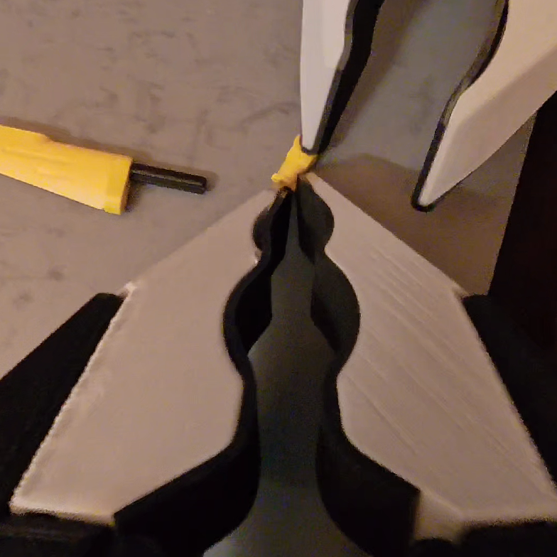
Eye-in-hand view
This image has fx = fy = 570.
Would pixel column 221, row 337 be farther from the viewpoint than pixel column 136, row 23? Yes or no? No
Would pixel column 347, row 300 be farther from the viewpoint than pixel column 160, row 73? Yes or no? No
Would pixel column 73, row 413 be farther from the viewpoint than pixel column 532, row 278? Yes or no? No
